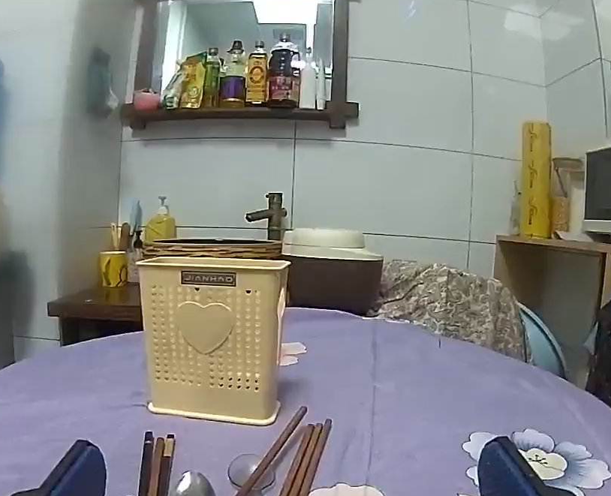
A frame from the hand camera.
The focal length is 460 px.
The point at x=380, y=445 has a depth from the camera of 38 centimetres.
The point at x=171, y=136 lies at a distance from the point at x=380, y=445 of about 132 centimetres.
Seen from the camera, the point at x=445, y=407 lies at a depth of 47 centimetres.
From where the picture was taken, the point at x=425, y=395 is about 51 centimetres away.
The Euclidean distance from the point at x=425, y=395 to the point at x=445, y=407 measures 4 centimetres.
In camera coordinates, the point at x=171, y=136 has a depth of 147 centimetres.
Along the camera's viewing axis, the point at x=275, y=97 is 134 centimetres out.
